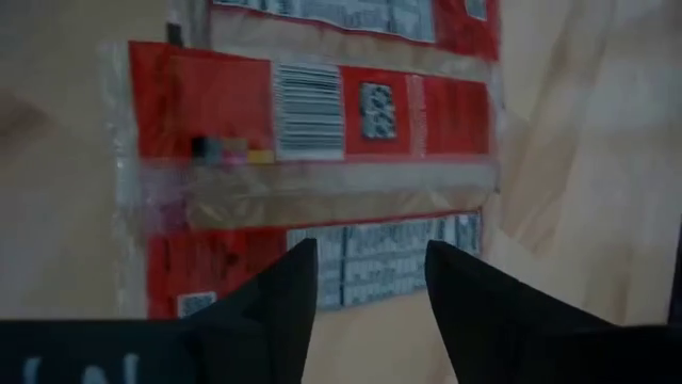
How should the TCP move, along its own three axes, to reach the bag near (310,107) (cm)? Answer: left by 2 centimetres, up by 4 centimetres, forward by 4 centimetres
